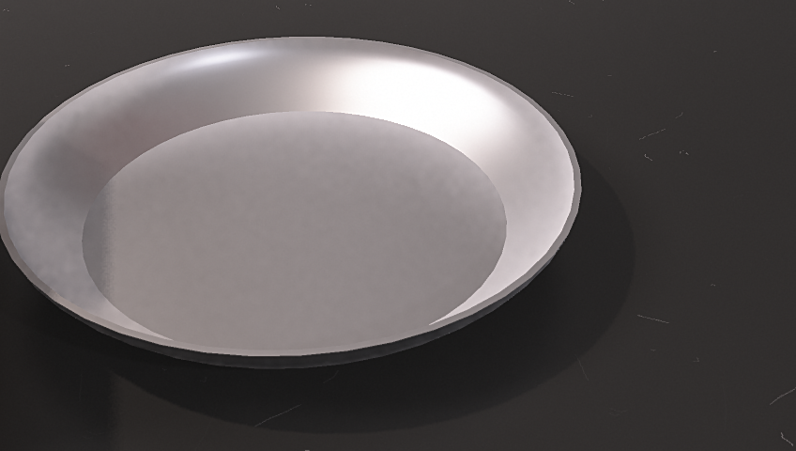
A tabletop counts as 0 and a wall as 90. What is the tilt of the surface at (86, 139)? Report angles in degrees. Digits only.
44
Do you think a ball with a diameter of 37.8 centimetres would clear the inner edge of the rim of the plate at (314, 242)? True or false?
False
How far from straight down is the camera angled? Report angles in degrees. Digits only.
54
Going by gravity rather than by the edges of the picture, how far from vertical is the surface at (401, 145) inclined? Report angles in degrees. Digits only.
90
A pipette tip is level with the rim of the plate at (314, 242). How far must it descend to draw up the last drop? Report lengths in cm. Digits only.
2.6
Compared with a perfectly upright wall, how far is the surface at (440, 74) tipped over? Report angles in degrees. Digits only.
33
